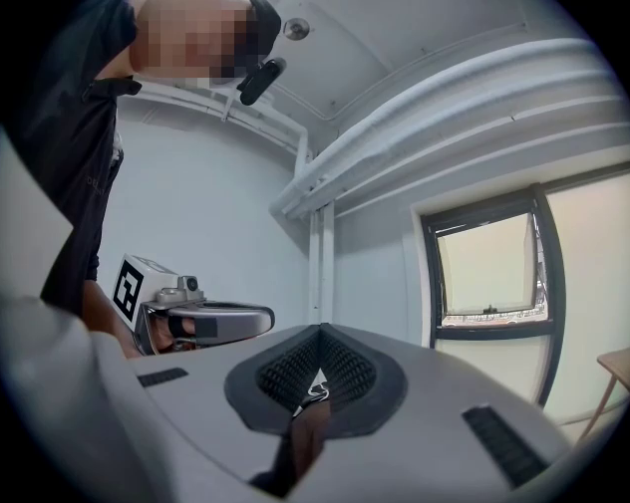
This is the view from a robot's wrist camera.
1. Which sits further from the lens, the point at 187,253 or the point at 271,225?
point at 271,225
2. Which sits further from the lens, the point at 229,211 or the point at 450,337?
point at 229,211
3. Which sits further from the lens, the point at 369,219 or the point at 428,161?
point at 369,219
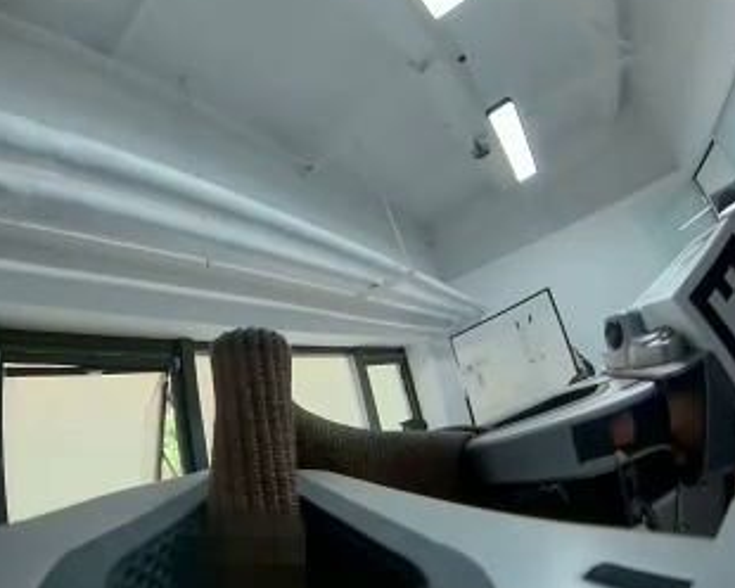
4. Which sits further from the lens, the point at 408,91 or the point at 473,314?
point at 473,314
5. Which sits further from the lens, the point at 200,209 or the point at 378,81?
point at 378,81
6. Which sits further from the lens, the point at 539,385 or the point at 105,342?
point at 539,385
